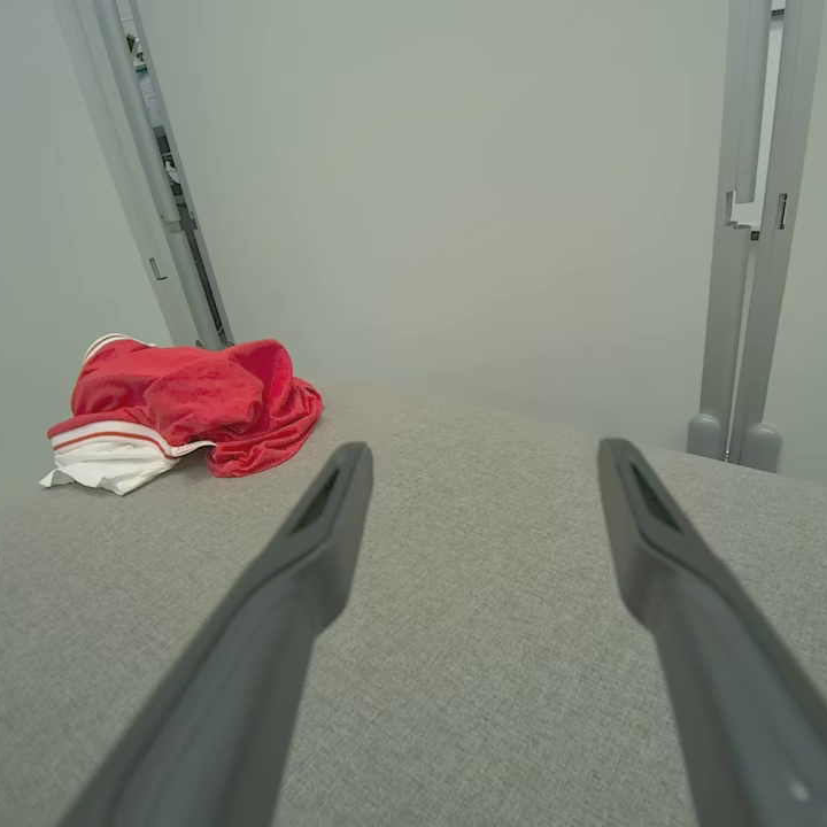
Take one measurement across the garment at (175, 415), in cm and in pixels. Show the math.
Actual size: about 21.9 cm
Edges: (73, 412), (316, 421)
Size in the image = sqrt((316 - 73)^2 + (421 - 412)^2) = 243 px
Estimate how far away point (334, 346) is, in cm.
109.7
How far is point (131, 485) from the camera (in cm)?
44.5
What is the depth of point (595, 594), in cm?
29.0
